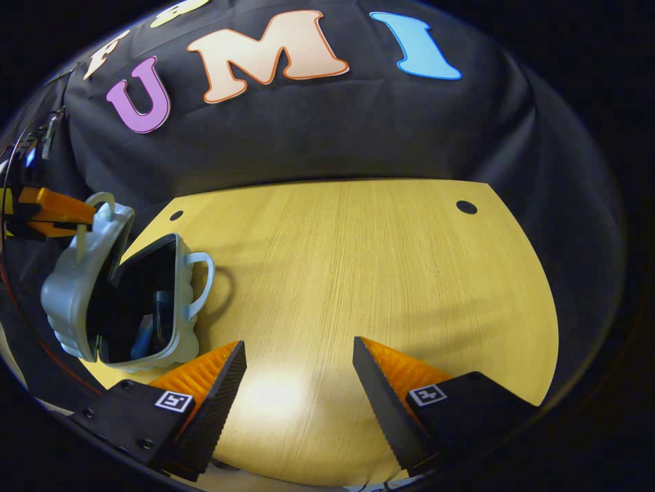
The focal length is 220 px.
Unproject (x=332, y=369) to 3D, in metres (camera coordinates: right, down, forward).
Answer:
(0.013, 0.192, 0.259)

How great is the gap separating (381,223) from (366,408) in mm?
392

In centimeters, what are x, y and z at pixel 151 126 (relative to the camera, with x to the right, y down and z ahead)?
(-53.5, -44.7, 41.9)

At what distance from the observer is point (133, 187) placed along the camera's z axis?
634mm

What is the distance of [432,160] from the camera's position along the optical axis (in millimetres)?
524

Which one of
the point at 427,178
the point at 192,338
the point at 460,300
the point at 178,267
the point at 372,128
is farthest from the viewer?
the point at 427,178

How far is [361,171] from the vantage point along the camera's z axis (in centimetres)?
57.9

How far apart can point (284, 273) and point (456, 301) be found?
1.021 ft

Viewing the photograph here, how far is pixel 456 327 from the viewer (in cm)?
27.5

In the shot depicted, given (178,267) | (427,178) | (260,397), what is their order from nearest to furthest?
(260,397) → (178,267) → (427,178)

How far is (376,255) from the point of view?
0.398 meters

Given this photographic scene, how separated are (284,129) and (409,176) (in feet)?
1.225

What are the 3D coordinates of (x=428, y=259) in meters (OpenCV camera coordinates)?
(0.189, 0.026, 0.377)

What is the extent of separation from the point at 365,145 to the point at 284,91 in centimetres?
26.3

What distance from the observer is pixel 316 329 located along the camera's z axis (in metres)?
0.308

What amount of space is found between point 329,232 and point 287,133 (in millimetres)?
322

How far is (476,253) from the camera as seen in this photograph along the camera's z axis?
0.371 meters

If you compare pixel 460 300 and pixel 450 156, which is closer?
pixel 460 300

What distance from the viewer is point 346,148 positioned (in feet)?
1.725

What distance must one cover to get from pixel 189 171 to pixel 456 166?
853 mm

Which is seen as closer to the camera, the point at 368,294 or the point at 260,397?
the point at 260,397

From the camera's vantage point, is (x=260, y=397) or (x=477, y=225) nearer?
(x=260, y=397)

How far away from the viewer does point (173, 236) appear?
0.412m
